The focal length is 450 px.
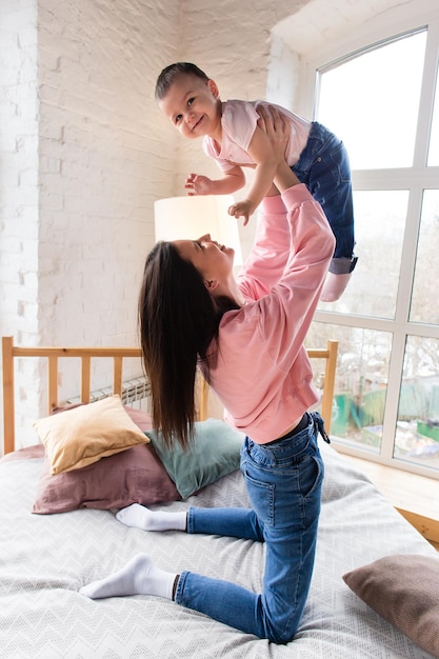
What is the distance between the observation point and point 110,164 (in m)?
2.26

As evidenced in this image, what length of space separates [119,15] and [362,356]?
206 centimetres

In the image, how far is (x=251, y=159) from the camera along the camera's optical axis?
3.58ft

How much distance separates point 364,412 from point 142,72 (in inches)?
83.7

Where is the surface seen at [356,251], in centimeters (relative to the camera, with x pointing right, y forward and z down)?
(72, 238, -41)

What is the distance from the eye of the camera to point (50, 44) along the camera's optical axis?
1.87 m

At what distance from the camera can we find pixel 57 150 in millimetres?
1978

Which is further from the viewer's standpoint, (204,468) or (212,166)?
(212,166)

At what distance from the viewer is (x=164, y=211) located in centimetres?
198

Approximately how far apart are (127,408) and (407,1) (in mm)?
2253

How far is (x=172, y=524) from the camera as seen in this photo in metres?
1.39

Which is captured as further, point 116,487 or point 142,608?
point 116,487

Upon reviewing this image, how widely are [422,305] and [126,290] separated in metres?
1.52

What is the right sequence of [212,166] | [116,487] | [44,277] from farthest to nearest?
[212,166] > [44,277] > [116,487]

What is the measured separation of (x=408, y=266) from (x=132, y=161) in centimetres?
151

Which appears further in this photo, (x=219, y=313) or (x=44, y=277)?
(x=44, y=277)

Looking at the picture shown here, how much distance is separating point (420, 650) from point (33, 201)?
200 centimetres

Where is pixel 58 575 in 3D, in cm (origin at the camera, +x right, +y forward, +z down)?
(-42, 117, 64)

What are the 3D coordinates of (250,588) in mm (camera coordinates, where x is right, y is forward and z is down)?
(81, 1193, 684)

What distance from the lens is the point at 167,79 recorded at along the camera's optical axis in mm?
1132

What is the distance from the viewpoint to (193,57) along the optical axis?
2436 mm

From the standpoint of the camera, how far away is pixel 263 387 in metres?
0.89

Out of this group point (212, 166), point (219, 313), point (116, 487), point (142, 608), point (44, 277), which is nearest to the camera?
point (219, 313)
